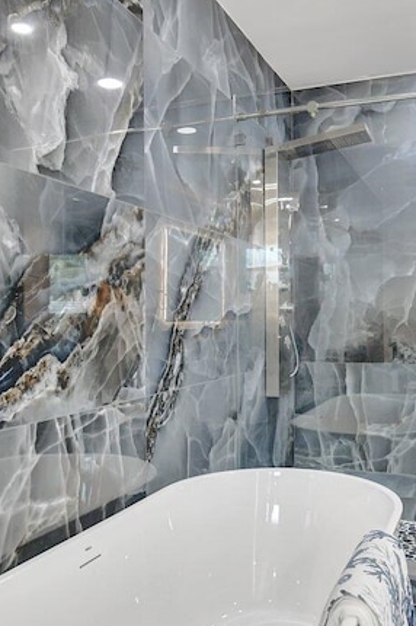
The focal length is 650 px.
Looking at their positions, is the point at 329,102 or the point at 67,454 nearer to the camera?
the point at 67,454

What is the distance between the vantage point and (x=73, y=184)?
182cm

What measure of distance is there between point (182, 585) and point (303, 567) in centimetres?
51

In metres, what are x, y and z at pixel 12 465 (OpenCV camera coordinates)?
(-0.47, 0.37, 1.58)

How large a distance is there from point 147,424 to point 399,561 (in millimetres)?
947

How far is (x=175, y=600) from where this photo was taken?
2.02m

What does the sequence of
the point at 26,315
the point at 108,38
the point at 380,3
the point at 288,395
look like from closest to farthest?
the point at 26,315, the point at 108,38, the point at 380,3, the point at 288,395

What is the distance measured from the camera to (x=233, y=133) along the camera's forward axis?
3.03 m

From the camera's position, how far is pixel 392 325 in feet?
11.3

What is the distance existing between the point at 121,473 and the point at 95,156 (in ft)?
3.16

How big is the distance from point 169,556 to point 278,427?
4.79ft

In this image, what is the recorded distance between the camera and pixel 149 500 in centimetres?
210

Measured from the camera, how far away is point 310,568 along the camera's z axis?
2.31 m

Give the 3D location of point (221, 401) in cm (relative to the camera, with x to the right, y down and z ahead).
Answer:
(7, 39, 284)

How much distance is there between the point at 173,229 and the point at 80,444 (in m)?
0.92

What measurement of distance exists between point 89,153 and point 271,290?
1665mm

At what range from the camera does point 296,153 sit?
349 cm

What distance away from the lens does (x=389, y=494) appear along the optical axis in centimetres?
219

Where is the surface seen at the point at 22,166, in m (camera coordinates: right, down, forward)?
(-0.45, -0.35, 1.63)

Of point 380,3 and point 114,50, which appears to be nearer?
point 114,50

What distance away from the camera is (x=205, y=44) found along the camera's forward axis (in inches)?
107

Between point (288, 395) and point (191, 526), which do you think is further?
point (288, 395)

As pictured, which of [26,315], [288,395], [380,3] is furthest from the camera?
[288,395]
